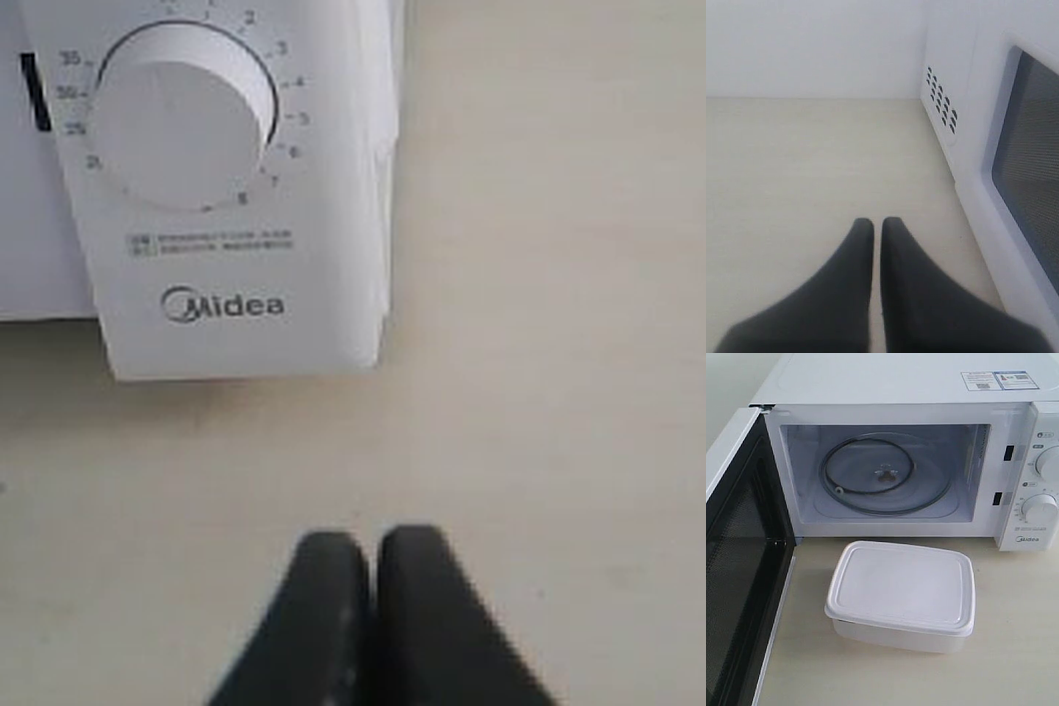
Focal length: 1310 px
From where the camera sits, does the spot at pixel (472, 190) lie nearer than the spot at pixel (62, 696)? no
In this photo, does the knob panel near (186, 116) lie less than 70 cm from the point the shot was taken from? yes
Find out if the spot at pixel (252, 252) is farther than 45 cm from the camera no
